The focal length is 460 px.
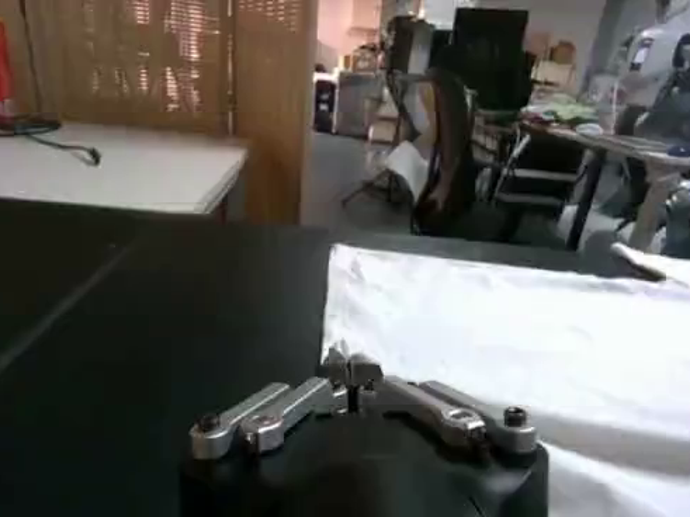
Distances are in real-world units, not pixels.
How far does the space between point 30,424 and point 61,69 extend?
124.2cm

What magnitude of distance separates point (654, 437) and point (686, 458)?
16 millimetres

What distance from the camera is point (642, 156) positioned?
1.561 metres

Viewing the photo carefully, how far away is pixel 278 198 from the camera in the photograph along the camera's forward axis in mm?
1096

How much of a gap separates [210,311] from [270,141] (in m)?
0.782

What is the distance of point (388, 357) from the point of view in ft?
1.060

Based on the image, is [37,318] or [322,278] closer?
[37,318]

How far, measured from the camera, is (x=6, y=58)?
1.066 m

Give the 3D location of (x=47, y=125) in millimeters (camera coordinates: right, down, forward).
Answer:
(-702, -313, 1054)

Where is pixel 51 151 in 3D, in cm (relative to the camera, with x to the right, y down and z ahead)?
(-55.3, -20.2, 84.4)

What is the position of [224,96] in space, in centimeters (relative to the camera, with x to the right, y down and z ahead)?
(-31.3, -41.9, 118.2)

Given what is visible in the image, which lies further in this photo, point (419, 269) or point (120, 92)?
point (120, 92)

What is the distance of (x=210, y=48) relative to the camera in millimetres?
1153

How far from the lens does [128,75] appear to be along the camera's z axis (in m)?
1.176

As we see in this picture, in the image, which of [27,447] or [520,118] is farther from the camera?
[520,118]

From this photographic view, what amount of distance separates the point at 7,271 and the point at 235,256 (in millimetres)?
201

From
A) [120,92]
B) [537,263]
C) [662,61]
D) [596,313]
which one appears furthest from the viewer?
[662,61]

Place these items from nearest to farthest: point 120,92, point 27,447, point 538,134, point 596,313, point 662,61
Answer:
point 27,447 → point 596,313 → point 120,92 → point 538,134 → point 662,61

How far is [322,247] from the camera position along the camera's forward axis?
1.676 feet

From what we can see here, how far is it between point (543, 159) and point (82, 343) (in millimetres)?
3928

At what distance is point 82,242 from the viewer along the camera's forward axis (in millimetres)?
467

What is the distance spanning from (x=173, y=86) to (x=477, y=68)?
1.596 m

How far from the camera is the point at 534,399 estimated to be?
28.2 centimetres
